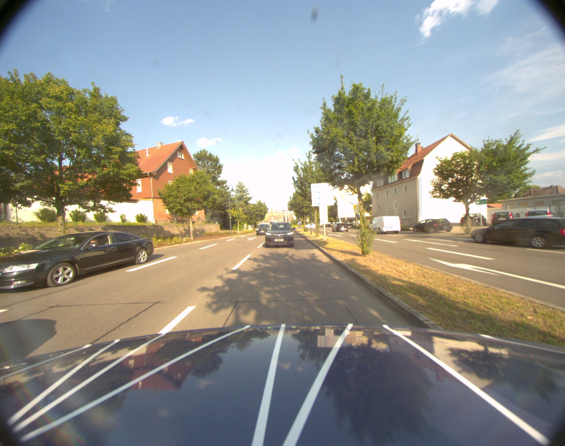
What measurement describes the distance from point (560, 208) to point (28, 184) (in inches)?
1525

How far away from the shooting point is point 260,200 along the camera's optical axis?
45.7m

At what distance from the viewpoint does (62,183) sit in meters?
9.93

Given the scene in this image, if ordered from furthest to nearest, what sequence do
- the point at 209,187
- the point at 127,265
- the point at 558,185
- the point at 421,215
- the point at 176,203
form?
the point at 558,185 > the point at 421,215 > the point at 209,187 > the point at 176,203 > the point at 127,265

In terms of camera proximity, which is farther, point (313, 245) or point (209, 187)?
point (209, 187)

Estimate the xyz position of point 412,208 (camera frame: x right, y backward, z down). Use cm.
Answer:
(1830, -2808, -234)

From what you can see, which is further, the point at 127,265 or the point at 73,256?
the point at 127,265

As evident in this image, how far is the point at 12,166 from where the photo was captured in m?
8.96

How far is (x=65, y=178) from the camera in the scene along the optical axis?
9968mm

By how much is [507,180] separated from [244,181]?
42346 millimetres

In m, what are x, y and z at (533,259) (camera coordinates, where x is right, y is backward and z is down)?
(9.39, -7.45, 1.27)

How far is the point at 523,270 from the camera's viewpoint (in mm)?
5965

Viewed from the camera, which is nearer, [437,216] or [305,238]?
[305,238]

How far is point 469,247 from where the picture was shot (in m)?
10.5

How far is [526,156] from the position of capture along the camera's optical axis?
1360cm

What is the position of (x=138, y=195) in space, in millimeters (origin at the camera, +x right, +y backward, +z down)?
(-19422, -26558, -3952)

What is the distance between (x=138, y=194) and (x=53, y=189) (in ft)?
62.9

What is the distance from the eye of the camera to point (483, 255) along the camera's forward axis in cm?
843

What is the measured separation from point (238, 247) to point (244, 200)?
31739mm

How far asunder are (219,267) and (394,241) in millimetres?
12422

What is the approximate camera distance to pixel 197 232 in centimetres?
2932

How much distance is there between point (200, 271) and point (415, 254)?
9.28m

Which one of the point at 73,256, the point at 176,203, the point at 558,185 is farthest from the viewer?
the point at 558,185
